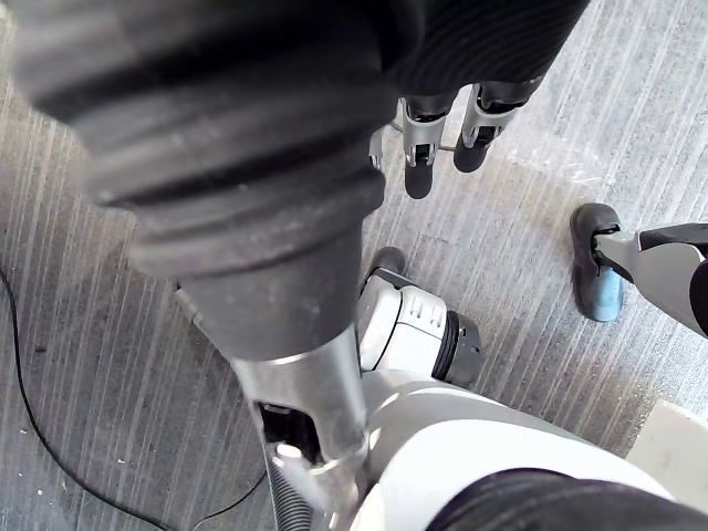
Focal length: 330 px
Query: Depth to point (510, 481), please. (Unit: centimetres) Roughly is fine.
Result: 9 cm
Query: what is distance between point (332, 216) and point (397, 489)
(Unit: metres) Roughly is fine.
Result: 0.08 m
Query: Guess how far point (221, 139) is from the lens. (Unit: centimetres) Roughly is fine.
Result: 5 cm
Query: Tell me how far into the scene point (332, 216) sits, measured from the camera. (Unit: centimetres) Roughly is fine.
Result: 6 cm
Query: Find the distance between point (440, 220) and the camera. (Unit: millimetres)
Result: 587 mm
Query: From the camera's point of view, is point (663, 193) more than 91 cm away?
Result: nope
